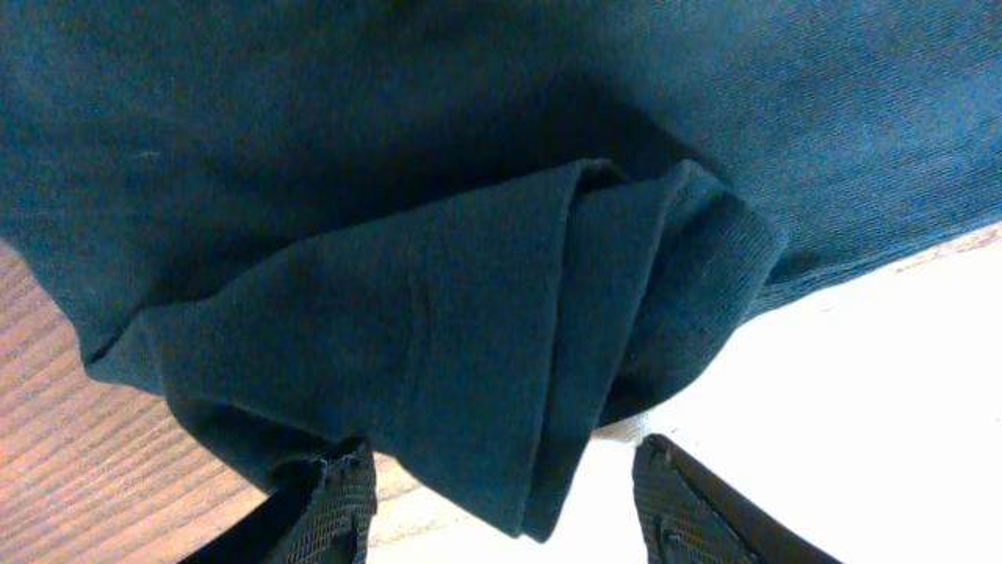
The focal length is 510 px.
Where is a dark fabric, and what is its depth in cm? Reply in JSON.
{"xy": [412, 226], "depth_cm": 8.5}
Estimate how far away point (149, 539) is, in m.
0.129
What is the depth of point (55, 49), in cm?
9.3
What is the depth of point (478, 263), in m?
0.081
